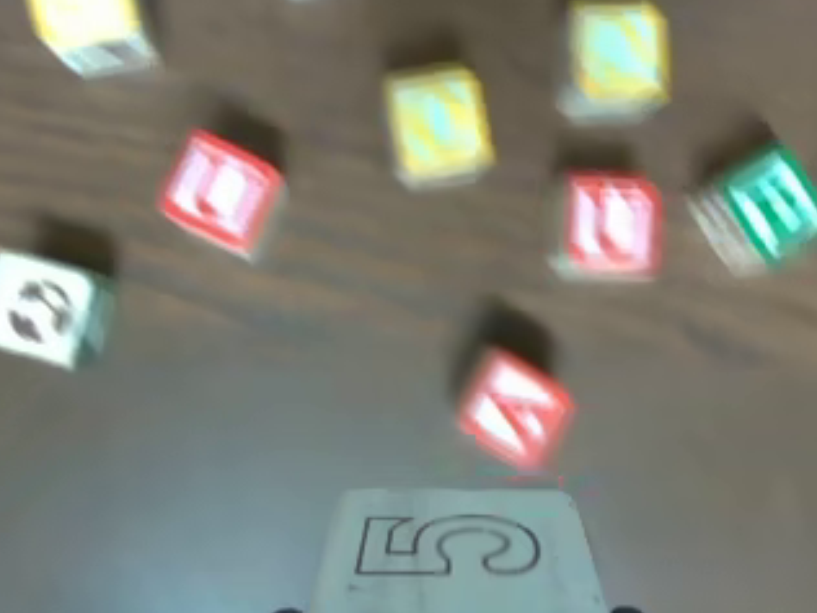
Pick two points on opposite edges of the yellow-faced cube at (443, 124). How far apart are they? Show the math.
Real span ≈ 3.2 cm
Edge pixels: (391, 134), (485, 117)
Span in pixels = √((485 − 391)² + (134 − 117)²) = 96 px
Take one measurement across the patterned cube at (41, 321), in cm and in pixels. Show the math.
Real span ≈ 3.2 cm
Edge pixels: (31, 358), (58, 264)
Span in pixels = √((58 − 31)² + (358 − 264)²) = 98 px
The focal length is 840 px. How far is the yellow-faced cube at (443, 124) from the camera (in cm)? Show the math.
Distance = focal length × real span / span in pixels = 840 × 3.2 / 96 = 28.0 cm
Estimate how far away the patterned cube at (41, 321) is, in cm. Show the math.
Distance = focal length × real span / span in pixels = 840 × 3.2 / 98 = 27.4 cm
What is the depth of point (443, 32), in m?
0.313
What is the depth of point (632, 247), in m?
0.290
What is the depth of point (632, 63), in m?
0.286
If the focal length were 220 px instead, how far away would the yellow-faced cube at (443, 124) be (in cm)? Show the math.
Distance = focal length × real span / span in pixels = 220 × 3.2 / 96 = 7.3 cm
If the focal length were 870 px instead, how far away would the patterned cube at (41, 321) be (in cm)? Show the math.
Distance = focal length × real span / span in pixels = 870 × 3.2 / 98 = 28.4 cm
